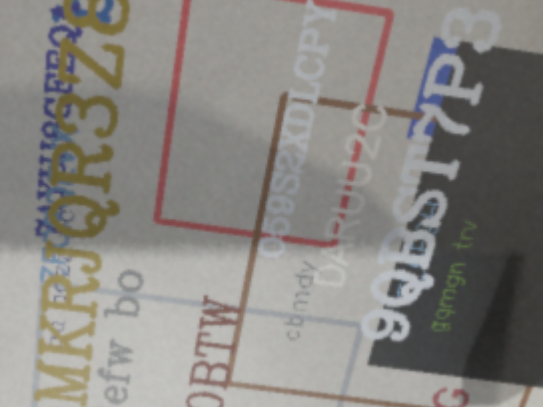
- Report the depth value at the spot at (388,40). I need it in cm. Digits only.
= 10.4
- i need the depth for the spot at (90,50)
I need it in cm. Digits only.
= 10.1
- How far away from the viewer does the spot at (458,242) sit, in cm? Digits only.
= 11.5
- Is the gap between the camera and the spot at (232,198) smaller than 18 centimetres?
= yep
- Depth to the spot at (214,76), please. I need it in cm. Digits only.
= 10.3
- Could you estimate how far the spot at (516,146) is from the camera, in cm? Digits only.
= 11.0
- Give the depth of the spot at (328,108) relative to the camera. I need it in cm. Digits only.
= 10.6
